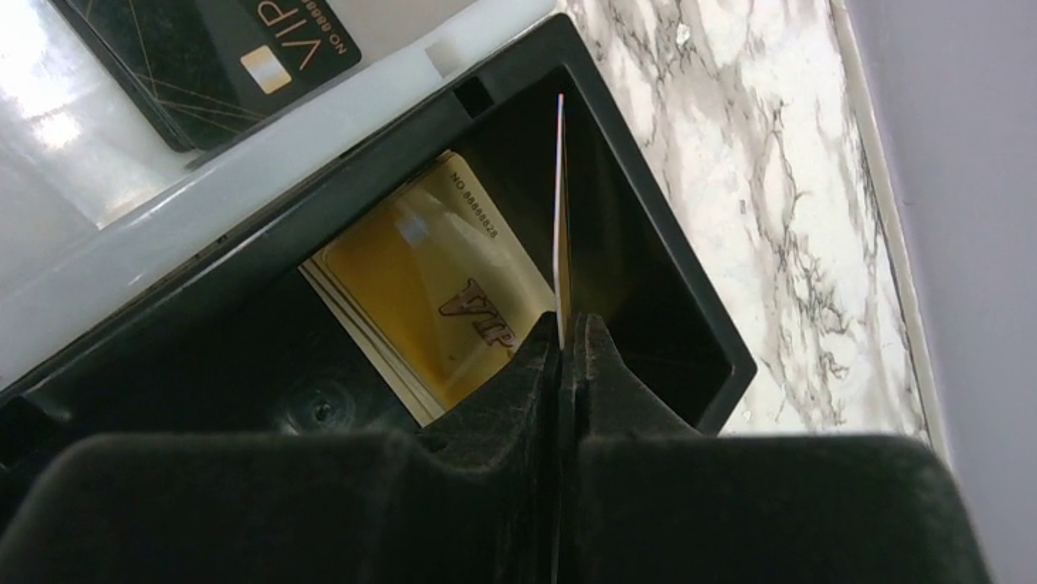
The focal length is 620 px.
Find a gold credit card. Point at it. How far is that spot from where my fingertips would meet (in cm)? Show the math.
Where the fingertips would meet: pixel (570, 323), depth ≈ 14.9 cm
Gold credit card: pixel (432, 275), depth ≈ 18.9 cm
Ahead = object depth - fingertip depth = 18.9 - 14.9 = 4.0 cm
Right of the fingertips ≈ -4.4 cm
Down from the fingertips ≈ -1.0 cm
Straight-line distance = sqrt(ahead^2 + right^2 + down^2) = sqrt(4.0^2 + (-4.4)^2 + (-1.0)^2) = 6.0 cm
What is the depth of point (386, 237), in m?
0.180
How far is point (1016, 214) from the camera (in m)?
0.391
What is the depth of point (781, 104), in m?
0.339
